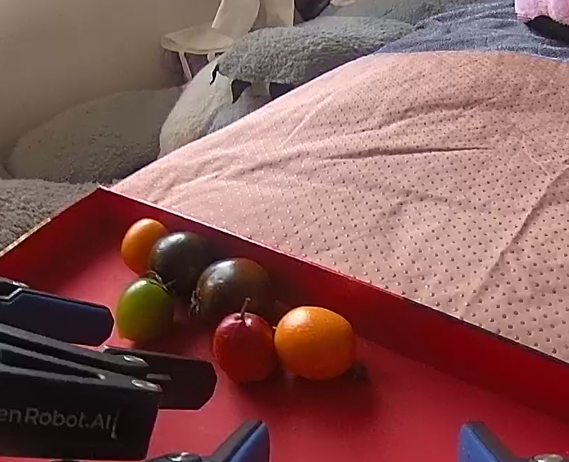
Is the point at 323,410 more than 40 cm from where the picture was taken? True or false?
false
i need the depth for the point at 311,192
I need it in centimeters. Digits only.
35.9
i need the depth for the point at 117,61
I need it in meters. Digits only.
1.235
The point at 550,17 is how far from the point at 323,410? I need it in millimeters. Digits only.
504
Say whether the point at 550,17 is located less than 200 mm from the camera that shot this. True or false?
false
